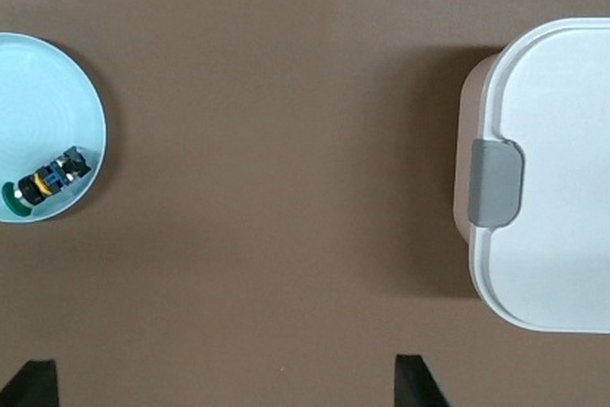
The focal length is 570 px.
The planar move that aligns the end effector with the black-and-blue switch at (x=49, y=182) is 7.6 inches to the left and 0.0 inches up.
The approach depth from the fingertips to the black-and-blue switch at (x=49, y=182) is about 14.6 inches.
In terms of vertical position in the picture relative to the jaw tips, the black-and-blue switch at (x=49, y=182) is further up.
